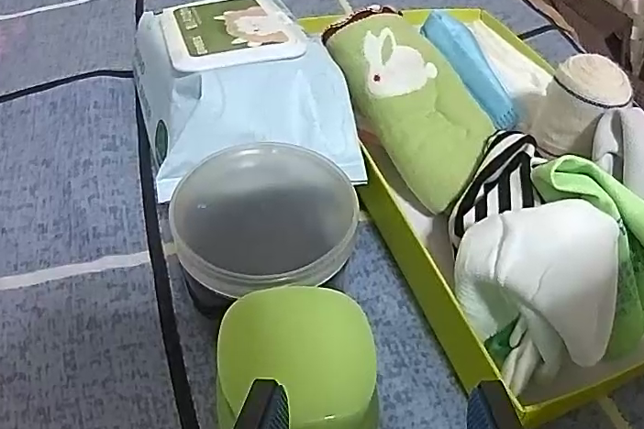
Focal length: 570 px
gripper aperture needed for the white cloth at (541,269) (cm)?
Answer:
5.5 centimetres
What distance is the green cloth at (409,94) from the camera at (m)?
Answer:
0.241 metres
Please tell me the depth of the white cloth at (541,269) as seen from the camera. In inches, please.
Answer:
6.8 inches
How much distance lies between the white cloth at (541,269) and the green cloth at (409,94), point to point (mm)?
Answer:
107 millimetres
